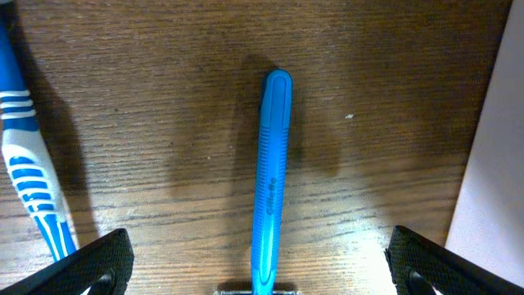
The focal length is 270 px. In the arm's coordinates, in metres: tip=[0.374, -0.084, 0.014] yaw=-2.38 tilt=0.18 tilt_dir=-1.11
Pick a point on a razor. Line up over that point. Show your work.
Razor: pixel (274, 180)
Spot straight below the gripper: (259, 226)
Gap right in the image ≈ 0.006 m
Gap up in the image ≈ 0.019 m
Image right, in the arm's axes = (cos(yaw), sin(yaw)) = (cos(-2.38), sin(-2.38)) = (-0.724, -0.690)
Image up, in the arm's axes = (-sin(yaw), cos(yaw)) = (0.690, -0.724)
Move = gap right × image right + gap up × image up = 0.006 × (-0.724, -0.690) + 0.019 × (0.690, -0.724) = (0.009, -0.018) m
Target = tip + move = (0.374, -0.084) + (0.009, -0.018) = (0.383, -0.102) m
Distance to move = √(0.009² + (-0.018)²) = 0.02012 m
Lined up before moving (within 0.02 m)? 0.02012 ≥ 0.02, so no
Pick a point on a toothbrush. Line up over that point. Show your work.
Toothbrush: pixel (29, 164)
Spot straight below the gripper: (259, 226)
Gap right in the image ≈ -0.080 m
Gap up in the image ≈ 0.028 m
Image right, in the arm's axes = (cos(yaw), sin(yaw)) = (cos(-2.38), sin(-2.38)) = (-0.724, -0.690)
Image up, in the arm's axes = (-sin(yaw), cos(yaw)) = (0.690, -0.724)
Move = gap right × image right + gap up × image up = -0.080 × (-0.724, -0.690) + 0.028 × (0.690, -0.724) = (0.077, 0.035) m
Target = tip + move = (0.374, -0.084) + (0.077, 0.035) = (0.451, -0.049) m
Distance to move = √(0.077² + 0.035²) = 0.085 m
Lined up before moving (within 0.02 m)? 0.085 ≥ 0.02, so no
